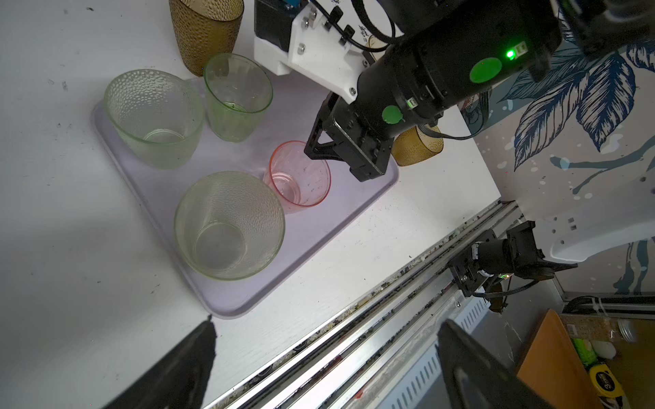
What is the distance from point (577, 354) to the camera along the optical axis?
0.557 meters

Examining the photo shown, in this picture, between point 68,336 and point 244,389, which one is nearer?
point 68,336

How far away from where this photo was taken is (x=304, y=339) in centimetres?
29.4

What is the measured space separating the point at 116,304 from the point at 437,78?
1.050 ft

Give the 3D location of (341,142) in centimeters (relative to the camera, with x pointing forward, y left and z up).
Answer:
(18.1, -1.2, 4.2)

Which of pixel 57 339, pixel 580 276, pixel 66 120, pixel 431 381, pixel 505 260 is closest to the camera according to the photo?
pixel 57 339

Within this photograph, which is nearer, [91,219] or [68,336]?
[68,336]

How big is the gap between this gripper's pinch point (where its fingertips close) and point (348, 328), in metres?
0.271

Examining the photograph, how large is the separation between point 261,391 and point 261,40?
1.078 feet

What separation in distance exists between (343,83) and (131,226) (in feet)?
0.811

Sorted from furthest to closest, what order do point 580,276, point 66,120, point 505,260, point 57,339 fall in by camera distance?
point 580,276, point 505,260, point 66,120, point 57,339

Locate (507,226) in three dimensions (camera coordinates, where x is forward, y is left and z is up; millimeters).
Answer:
(618, -486, -70)

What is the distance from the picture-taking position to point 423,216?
466 millimetres

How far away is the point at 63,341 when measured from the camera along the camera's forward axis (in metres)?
0.194

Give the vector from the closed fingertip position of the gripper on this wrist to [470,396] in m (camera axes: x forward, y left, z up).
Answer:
(-0.016, -0.050, -0.012)

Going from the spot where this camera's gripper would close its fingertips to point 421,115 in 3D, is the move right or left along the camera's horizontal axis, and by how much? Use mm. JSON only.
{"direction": "right", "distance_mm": 69}

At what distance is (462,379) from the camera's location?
3.15 inches

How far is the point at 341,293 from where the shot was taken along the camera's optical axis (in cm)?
32.9

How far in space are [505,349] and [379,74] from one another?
22.13 inches

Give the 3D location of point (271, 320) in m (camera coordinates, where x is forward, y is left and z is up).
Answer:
(0.275, 0.065, -0.136)

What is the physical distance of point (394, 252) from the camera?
400mm

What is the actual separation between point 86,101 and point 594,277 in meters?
1.064

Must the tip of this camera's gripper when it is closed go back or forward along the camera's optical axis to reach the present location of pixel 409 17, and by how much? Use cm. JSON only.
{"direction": "forward", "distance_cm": 2.5}

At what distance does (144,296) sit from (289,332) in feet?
0.517

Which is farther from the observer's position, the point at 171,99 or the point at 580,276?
the point at 580,276

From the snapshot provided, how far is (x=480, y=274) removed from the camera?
47.6 cm

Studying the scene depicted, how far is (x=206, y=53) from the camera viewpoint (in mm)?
281
